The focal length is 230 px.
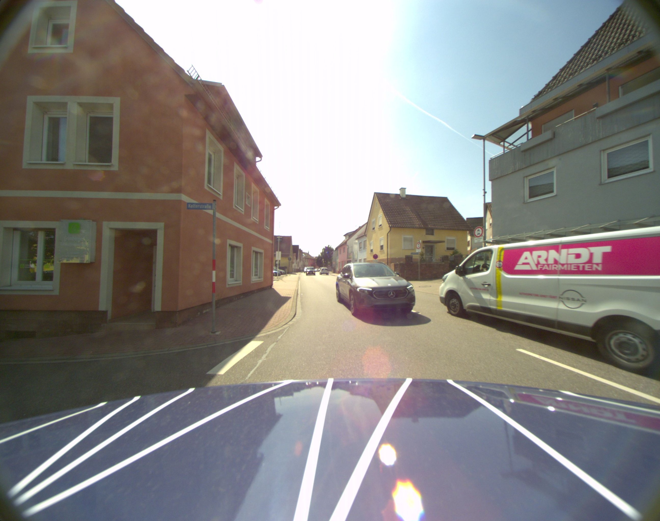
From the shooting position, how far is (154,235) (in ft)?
16.1

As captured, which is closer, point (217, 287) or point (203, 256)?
point (203, 256)

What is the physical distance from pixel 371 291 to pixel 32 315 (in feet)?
25.7

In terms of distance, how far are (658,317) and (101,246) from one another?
977 centimetres

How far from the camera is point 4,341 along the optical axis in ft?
16.0

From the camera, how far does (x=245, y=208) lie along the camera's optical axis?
10044 millimetres

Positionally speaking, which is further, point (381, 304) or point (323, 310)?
point (323, 310)

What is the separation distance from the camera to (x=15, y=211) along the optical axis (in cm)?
491

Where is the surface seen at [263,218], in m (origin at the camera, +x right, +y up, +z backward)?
(-3.97, 2.62, -13.62)

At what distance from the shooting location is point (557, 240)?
9.05m

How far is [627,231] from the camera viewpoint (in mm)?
7840

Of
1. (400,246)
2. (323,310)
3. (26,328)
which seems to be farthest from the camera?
(400,246)

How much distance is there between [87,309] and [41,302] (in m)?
0.76

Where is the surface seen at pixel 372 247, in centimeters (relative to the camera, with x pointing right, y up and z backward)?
(527, 194, -2967)

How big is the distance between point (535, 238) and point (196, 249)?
1284 cm

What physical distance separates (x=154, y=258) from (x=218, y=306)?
10.8ft

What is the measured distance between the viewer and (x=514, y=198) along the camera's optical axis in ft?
37.2

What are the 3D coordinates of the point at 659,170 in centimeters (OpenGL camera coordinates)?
(1030, 291, -727)

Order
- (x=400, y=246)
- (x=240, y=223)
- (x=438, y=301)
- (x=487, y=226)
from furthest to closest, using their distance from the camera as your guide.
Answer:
1. (x=487, y=226)
2. (x=400, y=246)
3. (x=438, y=301)
4. (x=240, y=223)

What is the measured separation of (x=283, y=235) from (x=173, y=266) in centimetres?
5169

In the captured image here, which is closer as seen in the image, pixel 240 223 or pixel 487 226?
pixel 240 223

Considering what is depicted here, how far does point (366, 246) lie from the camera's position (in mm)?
33265

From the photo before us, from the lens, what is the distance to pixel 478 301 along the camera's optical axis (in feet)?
18.3
